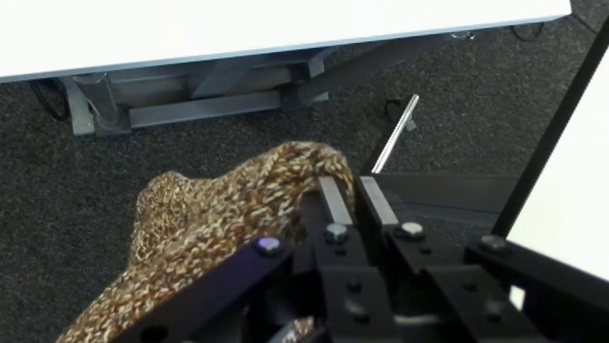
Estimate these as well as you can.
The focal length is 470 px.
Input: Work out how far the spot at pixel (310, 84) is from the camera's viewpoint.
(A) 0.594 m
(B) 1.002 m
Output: B
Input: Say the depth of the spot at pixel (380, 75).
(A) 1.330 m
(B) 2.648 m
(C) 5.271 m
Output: A
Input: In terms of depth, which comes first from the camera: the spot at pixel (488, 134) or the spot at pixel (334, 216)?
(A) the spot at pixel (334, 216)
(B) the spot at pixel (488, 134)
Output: A
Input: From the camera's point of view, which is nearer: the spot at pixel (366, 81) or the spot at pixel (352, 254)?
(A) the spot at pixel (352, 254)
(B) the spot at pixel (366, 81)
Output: A
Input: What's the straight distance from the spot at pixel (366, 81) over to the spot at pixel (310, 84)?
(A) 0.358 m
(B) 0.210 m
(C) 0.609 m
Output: A
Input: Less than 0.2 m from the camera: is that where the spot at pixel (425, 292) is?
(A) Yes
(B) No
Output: A
